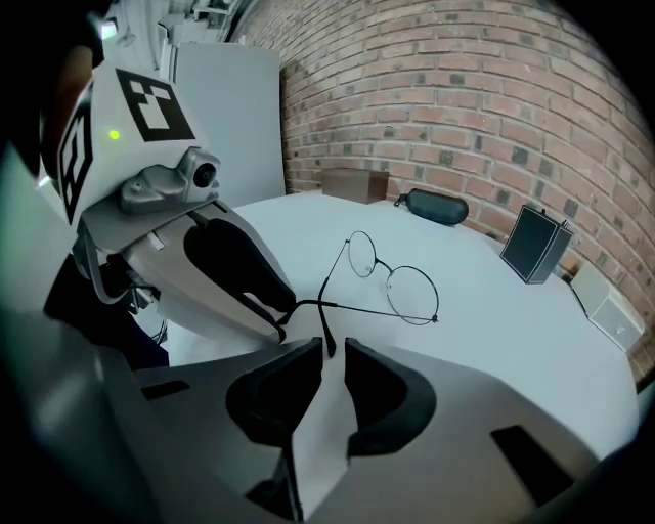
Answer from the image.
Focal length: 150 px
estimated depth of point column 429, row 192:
33.9 centimetres.
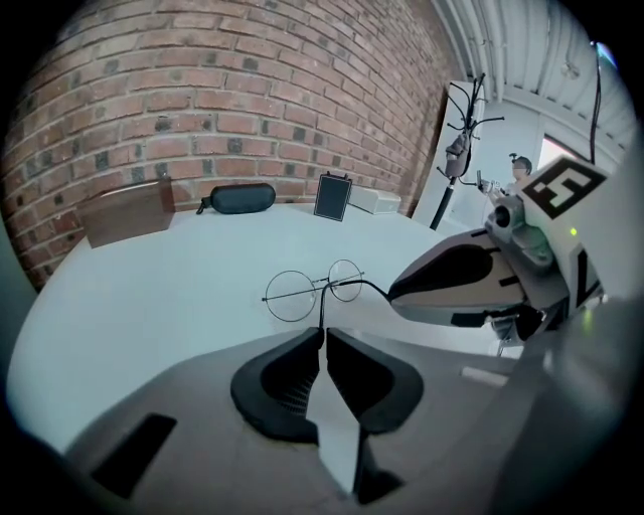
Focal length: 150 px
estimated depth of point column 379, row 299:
20.0 centimetres.
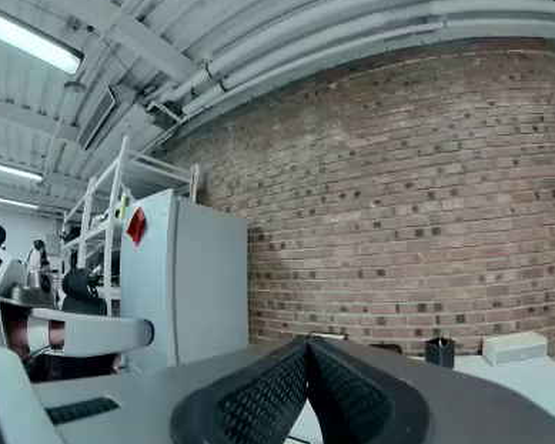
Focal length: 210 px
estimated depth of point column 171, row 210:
90.2 centimetres.
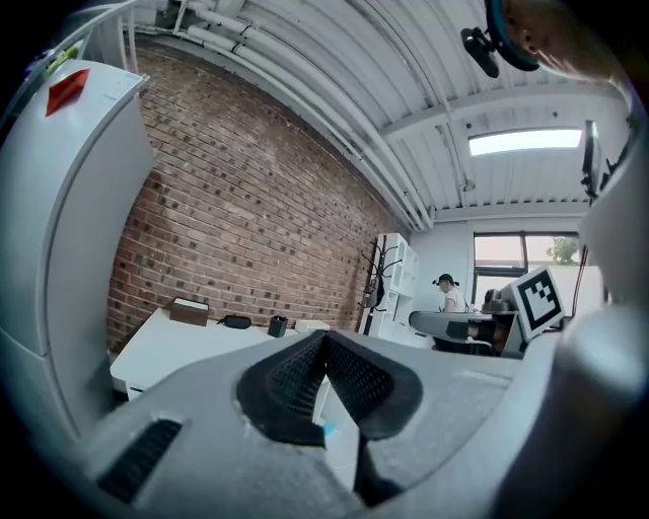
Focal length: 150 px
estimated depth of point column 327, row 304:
139.9 centimetres.
